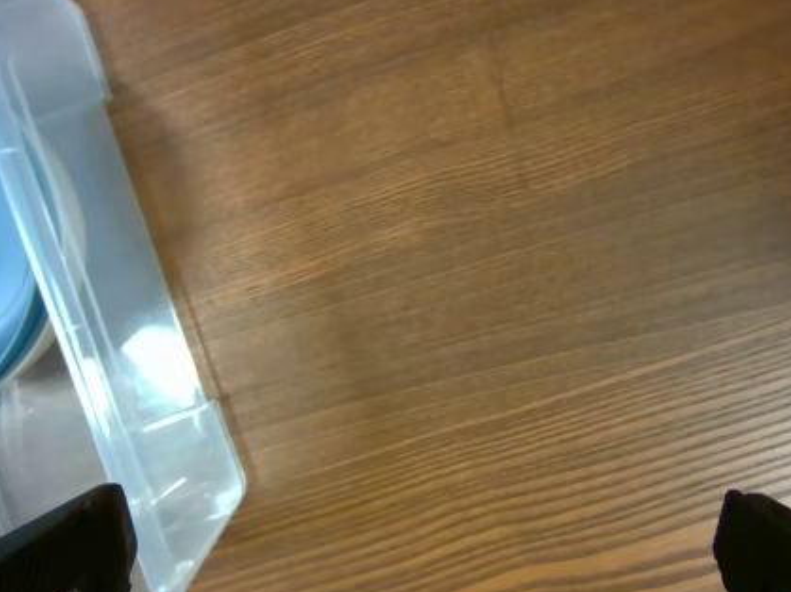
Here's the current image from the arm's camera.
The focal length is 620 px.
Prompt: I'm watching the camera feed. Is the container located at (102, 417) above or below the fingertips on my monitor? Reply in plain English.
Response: In the picture, the container located at (102, 417) is above the fingertips.

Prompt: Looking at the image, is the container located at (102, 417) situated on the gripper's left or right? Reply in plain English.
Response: In this image, the container located at (102, 417) sits on the gripper's left.

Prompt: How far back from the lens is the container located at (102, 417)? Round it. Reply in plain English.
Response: Looking through the camera, the container located at (102, 417) is about 28 cm away.

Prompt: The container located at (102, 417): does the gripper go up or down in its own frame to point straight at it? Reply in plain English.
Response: For pointing at the container located at (102, 417), the required vertical shift in gripper coordinates is down.

